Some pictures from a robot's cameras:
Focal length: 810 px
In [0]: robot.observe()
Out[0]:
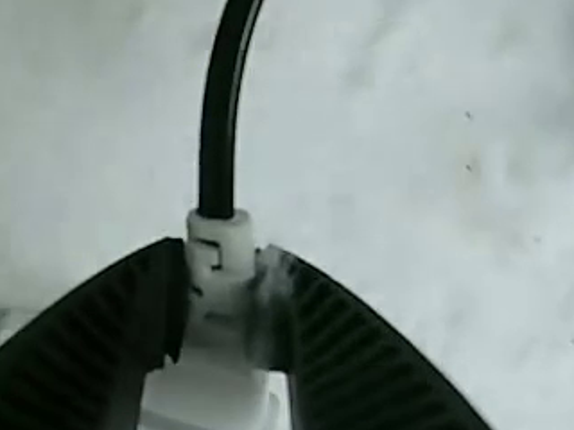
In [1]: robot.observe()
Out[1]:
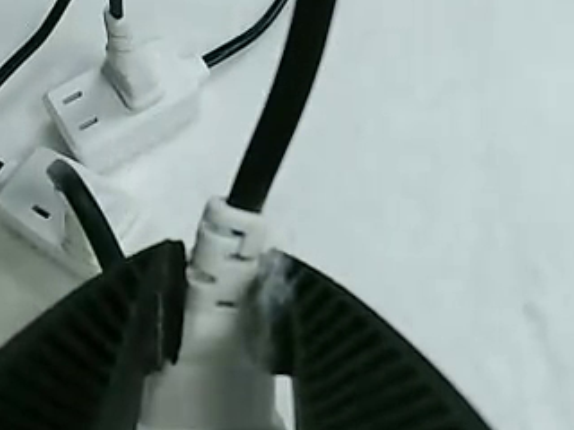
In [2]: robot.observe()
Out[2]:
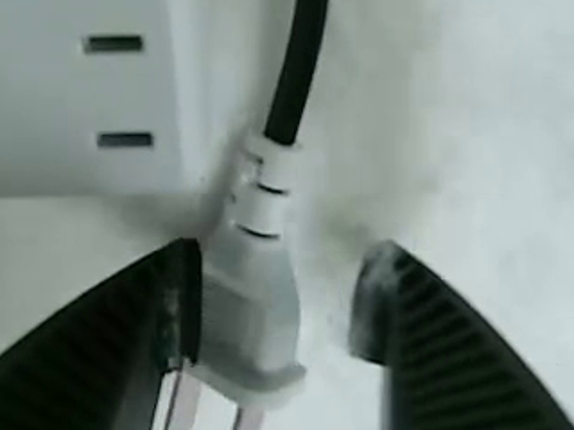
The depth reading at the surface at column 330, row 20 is 10.7 cm.
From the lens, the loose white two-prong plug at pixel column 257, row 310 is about 12.3 cm away.
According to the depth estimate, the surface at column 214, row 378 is 12.6 cm from the camera.
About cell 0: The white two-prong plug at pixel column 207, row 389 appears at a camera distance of 13.1 cm.
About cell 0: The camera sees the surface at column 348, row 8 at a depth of 23.1 cm.
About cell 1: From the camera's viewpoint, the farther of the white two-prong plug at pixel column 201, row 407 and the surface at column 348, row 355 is the white two-prong plug at pixel column 201, row 407.
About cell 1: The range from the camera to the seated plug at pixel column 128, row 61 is 25.0 cm.
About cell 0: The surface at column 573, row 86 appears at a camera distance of 23.9 cm.
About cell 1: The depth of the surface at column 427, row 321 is 26.1 cm.
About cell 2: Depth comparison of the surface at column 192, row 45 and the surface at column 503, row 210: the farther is the surface at column 503, row 210.
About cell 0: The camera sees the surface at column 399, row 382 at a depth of 10.4 cm.
